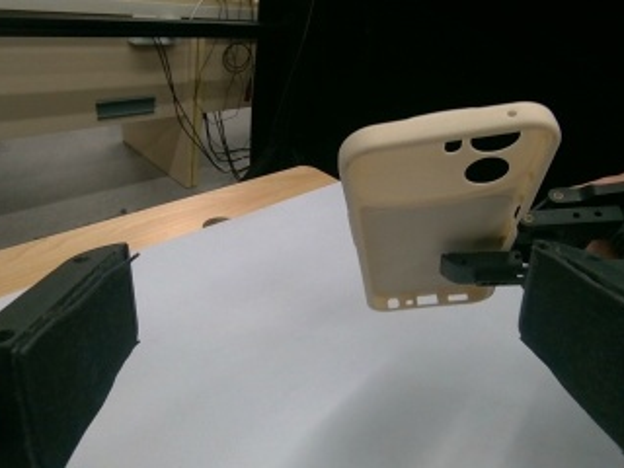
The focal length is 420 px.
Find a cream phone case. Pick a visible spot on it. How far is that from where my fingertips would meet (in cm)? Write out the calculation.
Where the fingertips would meet: at (319, 261), depth: about 11.4 cm
Cream phone case: at (445, 170), depth: about 18.4 cm
Forward = object depth - fingertip depth = 18.4 - 11.4 = 7.0 cm
Right of the fingertips: about 6.1 cm
Down from the fingertips: about -3.5 cm
Total distance = sqrt(forward^2 + right^2 + down^2) = sqrt(7.0^2 + 6.1^2 + (-3.5)^2) = 9.9 cm
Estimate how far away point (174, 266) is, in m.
0.423
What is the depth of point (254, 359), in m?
0.342
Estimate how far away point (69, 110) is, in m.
1.356
